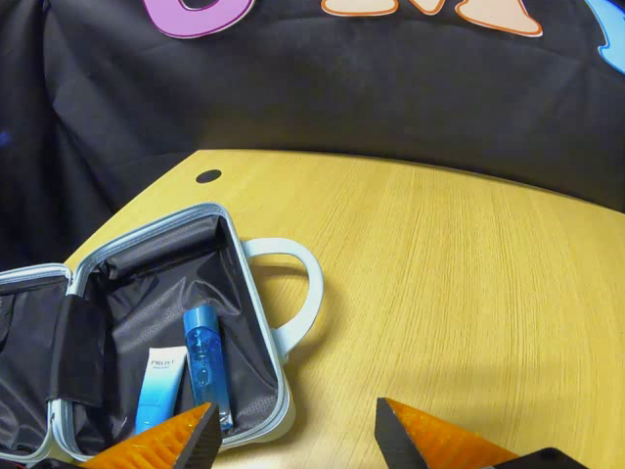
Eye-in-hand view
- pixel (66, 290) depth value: 30.9 cm.
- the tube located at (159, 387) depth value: 23.7 cm.
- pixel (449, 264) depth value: 38.2 cm.
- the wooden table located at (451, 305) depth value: 33.0 cm.
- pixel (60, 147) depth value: 74.6 cm.
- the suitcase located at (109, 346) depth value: 28.1 cm.
